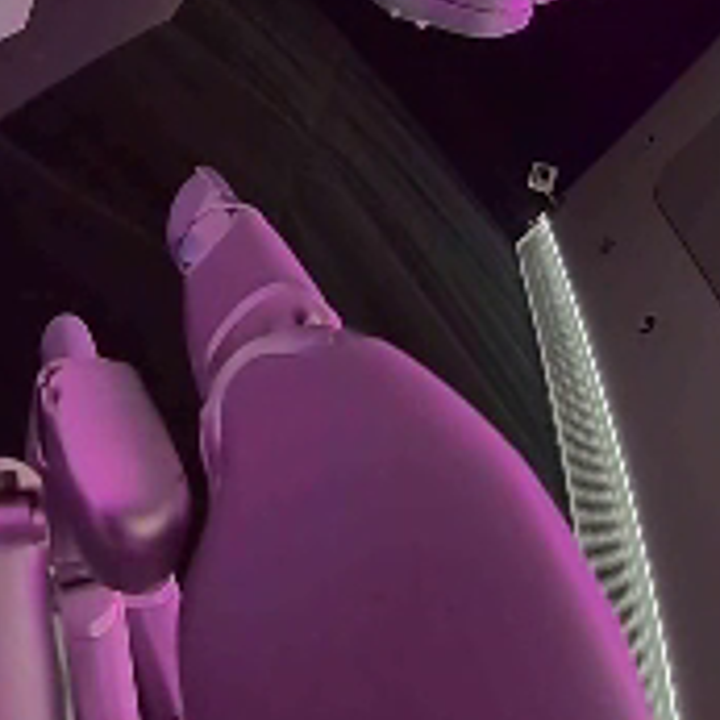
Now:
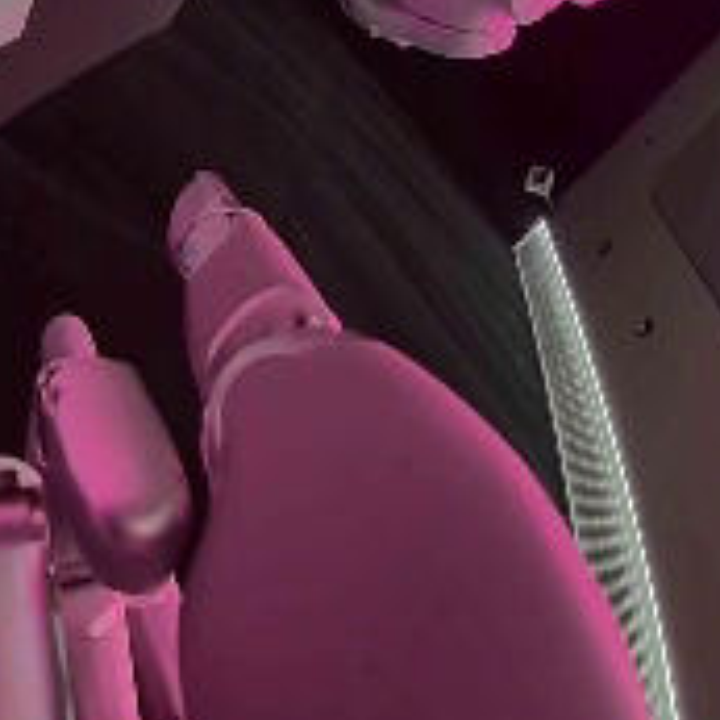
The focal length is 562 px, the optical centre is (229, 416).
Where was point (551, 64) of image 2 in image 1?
[553, 62]
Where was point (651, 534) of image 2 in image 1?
[651, 531]
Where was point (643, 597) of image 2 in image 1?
[643, 593]
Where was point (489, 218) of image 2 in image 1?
[491, 215]
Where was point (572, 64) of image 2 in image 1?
[575, 61]
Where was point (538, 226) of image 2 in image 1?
[541, 223]
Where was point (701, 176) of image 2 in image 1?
[703, 174]
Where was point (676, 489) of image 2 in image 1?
[677, 486]
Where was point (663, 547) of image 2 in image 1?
[664, 545]
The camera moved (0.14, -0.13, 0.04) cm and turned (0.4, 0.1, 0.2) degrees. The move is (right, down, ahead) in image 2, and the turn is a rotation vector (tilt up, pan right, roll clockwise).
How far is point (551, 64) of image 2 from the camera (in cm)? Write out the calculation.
In image 1: (553, 62)
Lens distortion: too large to triangulate
Depth by eye: about 234.2 cm
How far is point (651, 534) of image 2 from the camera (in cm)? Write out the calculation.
In image 1: (651, 531)
Lens distortion: too large to triangulate
Depth by eye: about 132.3 cm
